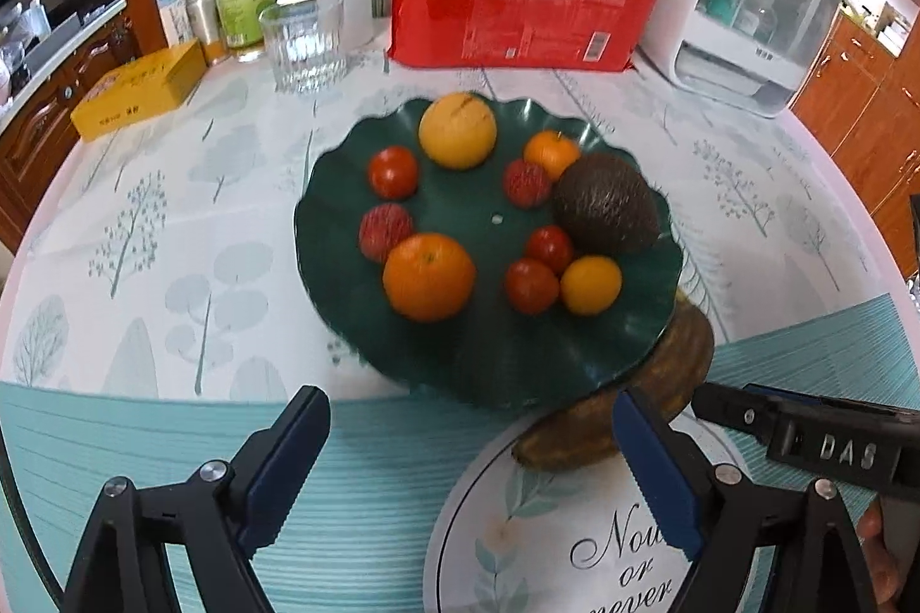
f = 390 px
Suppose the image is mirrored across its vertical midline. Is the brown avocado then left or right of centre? left
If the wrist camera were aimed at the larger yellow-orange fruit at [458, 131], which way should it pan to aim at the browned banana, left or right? right
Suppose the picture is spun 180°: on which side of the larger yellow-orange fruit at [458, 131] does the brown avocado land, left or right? left
